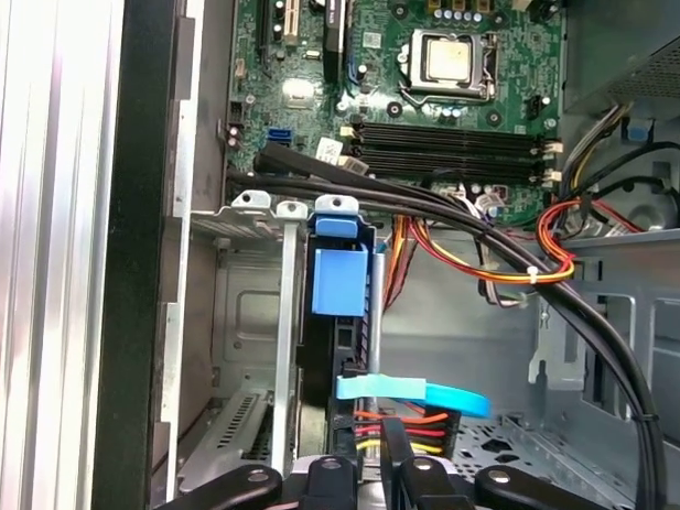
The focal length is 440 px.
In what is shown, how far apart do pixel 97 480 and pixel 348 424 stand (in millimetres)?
94

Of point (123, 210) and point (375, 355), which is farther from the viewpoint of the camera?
point (375, 355)

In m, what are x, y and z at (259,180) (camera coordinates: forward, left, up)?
(0.273, 0.050, 0.047)

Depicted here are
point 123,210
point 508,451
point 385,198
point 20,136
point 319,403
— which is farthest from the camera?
point 20,136

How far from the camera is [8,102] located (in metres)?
0.33

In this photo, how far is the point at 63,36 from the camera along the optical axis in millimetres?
332

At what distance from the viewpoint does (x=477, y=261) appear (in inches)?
13.36

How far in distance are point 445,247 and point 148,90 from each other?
243mm

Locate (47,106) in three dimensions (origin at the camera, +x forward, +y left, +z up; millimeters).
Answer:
(329, 221, 112)

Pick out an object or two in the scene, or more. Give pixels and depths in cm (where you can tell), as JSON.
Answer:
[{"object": "disk", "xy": [341, 282], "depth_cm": 17.5}, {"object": "light blue data cable", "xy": [414, 393]}]

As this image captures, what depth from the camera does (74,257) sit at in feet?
1.07

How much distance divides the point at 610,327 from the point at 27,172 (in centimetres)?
40.0

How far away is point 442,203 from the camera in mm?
263

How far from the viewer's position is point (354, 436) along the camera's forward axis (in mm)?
177

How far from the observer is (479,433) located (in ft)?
1.01

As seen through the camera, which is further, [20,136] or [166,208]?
[20,136]

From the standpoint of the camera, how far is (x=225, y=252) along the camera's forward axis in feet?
1.07

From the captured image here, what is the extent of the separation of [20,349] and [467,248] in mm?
347
